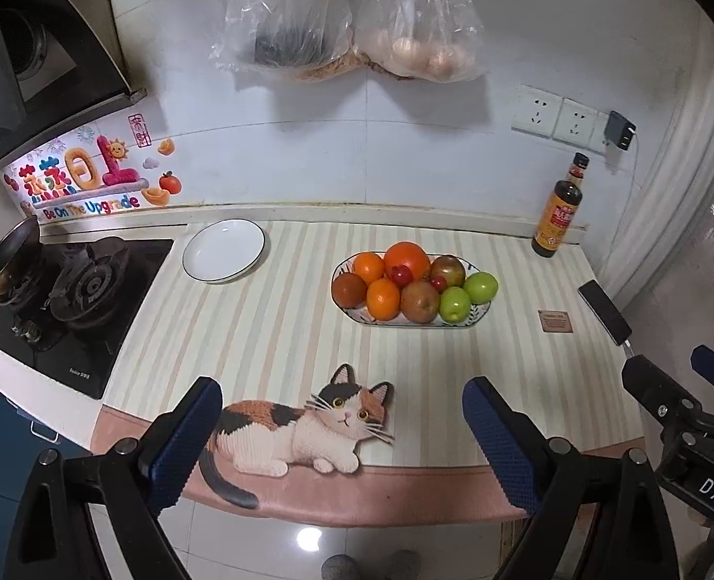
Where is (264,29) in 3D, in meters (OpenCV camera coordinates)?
(-0.107, -0.316, 0.275)

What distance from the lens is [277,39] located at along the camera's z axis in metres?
0.291

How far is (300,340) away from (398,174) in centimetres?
35.8

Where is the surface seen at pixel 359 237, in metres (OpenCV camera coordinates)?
(0.006, -0.108, 0.643)

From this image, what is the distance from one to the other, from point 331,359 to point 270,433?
0.480ft

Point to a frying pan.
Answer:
(9,260)

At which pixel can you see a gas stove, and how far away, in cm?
(76, 294), 51.0 cm

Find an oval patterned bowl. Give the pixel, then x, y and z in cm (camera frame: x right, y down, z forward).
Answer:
(480,310), at (20.8, 3.5, 50.4)

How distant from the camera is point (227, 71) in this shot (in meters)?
0.411

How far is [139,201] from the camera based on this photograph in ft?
2.101

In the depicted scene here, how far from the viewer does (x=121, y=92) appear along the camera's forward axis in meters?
0.342

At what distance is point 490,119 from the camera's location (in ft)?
1.529

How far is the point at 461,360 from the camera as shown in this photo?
1.557 feet

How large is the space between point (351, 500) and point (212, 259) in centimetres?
50.9

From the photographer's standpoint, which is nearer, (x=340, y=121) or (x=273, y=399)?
(x=273, y=399)

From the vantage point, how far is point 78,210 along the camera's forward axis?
645 mm

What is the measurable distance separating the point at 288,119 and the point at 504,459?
572 millimetres

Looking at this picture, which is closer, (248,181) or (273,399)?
(273,399)

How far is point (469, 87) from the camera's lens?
425mm

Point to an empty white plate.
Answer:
(223, 250)

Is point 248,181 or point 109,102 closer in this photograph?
point 109,102
